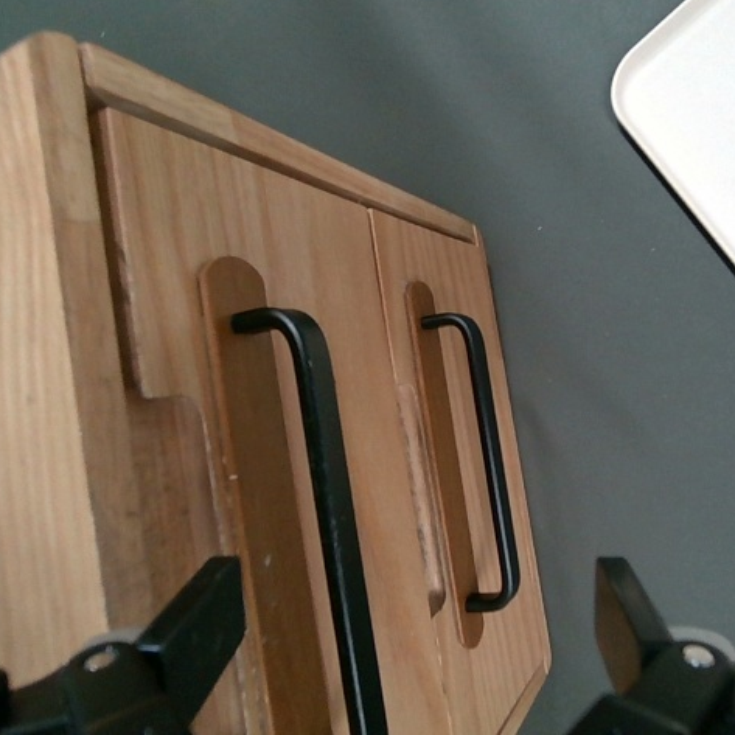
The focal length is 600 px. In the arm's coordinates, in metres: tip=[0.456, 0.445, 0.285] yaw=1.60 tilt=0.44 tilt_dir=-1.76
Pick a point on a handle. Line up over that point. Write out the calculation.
Handle: at (479, 603)
Where the gripper would land: (617, 420)
Gap right in the picture ≈ -0.051 m
Gap up in the picture ≈ -0.086 m
Picture right, in the arm's axes = (cos(yaw), sin(yaw)) = (cos(1.60), sin(1.60)) = (-0.029, 1.000)
Picture up, in the arm's axes = (-sin(yaw), cos(yaw)) = (-1.000, -0.029)
Move = gap right * picture right + gap up * picture up = -0.051 * (-0.029, 1.000) + (-0.086) * (-1.000, -0.029) = (0.087, -0.049) m
Goal = tip + move = (0.456, 0.445) + (0.087, -0.049) = (0.543, 0.396) m
Distance to move = sqrt(0.087^2 + (-0.049)^2) = 0.100 m
Lined up already (within 0.02 m)? 0.100 >= 0.02, so no
